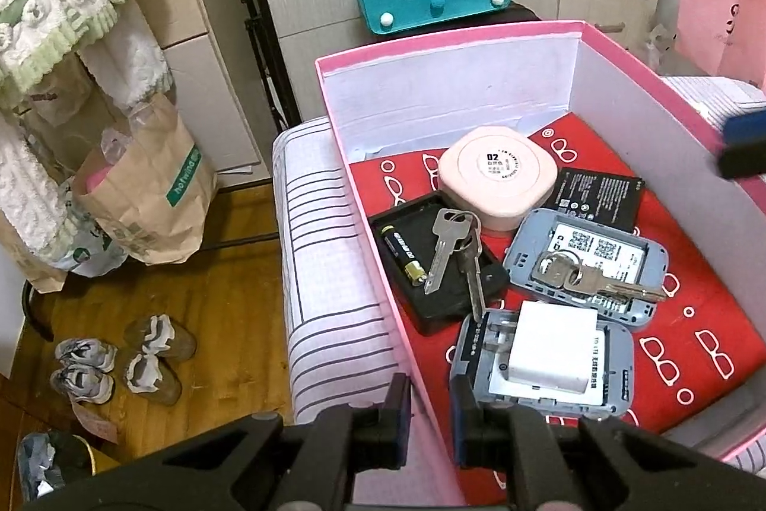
the white charger located at column 554, row 336 camera distance	21.7 centimetres.
required jaw opening for the white charger located at column 554, row 336	4.1 centimetres.
front-most of the black tray located at column 432, row 313, the pink bag located at column 732, row 15	The black tray.
sensor-to-pink box located at column 415, row 93 distance	30.5 centimetres.
